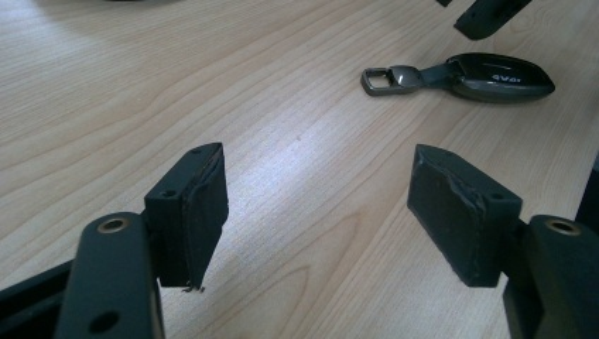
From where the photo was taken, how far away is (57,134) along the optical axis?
0.15 m

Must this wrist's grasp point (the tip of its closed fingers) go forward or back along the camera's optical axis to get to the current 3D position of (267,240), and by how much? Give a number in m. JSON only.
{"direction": "forward", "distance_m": 0.036}

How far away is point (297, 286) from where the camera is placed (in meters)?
0.14

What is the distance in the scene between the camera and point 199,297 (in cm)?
12.6

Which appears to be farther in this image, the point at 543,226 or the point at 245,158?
the point at 245,158

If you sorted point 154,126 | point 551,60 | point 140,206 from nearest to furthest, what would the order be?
1. point 140,206
2. point 154,126
3. point 551,60

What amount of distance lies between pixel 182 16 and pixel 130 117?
93mm

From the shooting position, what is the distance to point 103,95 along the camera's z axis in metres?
0.17

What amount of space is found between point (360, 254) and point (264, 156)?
7.1cm

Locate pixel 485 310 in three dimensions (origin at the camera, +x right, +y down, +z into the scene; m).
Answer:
(0.089, 0.068, 0.147)

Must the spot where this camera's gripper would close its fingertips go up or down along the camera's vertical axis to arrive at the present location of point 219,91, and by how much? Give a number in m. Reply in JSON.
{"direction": "up", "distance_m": 0.043}

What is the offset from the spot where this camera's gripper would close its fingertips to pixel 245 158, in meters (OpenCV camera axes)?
(-0.034, -0.001, 0.056)

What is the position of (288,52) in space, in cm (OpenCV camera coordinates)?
(-0.8, -8.1, 21.3)

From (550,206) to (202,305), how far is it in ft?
0.68

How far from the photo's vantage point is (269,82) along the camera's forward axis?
195 millimetres

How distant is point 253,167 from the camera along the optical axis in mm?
162

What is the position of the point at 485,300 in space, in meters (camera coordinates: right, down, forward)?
(0.091, 0.064, 0.149)

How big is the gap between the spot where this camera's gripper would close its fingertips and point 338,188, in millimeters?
62

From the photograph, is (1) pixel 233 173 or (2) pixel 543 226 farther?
(1) pixel 233 173

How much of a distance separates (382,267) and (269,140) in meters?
0.09

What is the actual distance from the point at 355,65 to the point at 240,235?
5.80 inches

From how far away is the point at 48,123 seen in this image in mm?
152

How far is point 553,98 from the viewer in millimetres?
248

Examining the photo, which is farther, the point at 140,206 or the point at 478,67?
the point at 478,67

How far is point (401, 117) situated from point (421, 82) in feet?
0.10

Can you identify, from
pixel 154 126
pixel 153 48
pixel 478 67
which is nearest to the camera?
pixel 154 126

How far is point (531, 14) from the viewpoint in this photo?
31.9 cm
